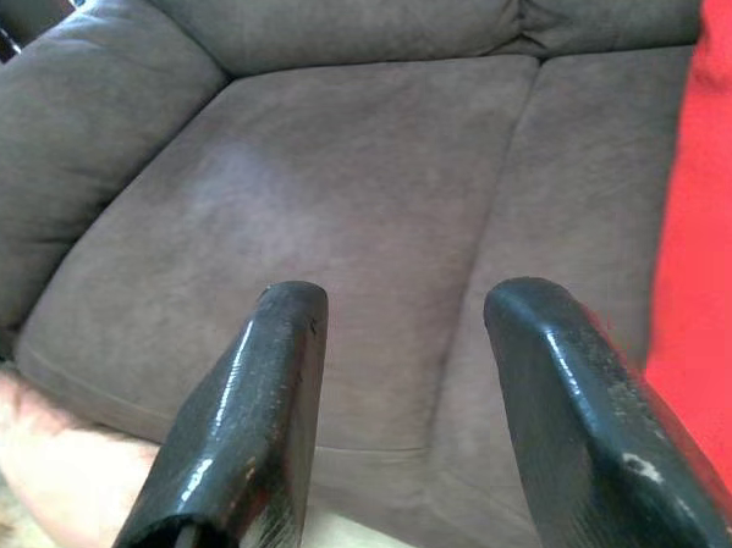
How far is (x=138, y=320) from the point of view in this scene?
0.484 meters

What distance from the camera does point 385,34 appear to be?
0.616 meters

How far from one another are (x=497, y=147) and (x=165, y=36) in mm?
551

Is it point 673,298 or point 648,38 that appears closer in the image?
point 673,298

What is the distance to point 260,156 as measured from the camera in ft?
1.830

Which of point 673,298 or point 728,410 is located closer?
point 728,410

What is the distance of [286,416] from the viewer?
0.199 feet

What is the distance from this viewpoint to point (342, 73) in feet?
2.109

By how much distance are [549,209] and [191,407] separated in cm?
38.7

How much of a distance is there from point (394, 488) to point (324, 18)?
56.1 centimetres

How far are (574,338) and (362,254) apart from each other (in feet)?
1.189

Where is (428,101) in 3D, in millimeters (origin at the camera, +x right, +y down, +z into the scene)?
(69, -190, 545)

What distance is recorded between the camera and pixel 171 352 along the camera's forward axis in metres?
0.456

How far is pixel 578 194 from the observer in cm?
39.9

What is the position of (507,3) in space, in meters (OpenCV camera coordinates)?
(0.163, -0.312, 0.563)

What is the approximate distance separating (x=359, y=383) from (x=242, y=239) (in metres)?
0.191

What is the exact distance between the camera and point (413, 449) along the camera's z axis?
36.2 cm

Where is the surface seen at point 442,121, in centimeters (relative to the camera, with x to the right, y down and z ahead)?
(8.0, -16.0, 51.6)

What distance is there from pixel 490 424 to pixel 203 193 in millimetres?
388

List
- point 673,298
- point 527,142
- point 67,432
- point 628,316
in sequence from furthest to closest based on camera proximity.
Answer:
1. point 67,432
2. point 527,142
3. point 628,316
4. point 673,298

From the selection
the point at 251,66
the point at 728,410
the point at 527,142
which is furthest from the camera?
the point at 251,66

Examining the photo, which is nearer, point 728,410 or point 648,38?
point 728,410

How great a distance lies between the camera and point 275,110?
626mm
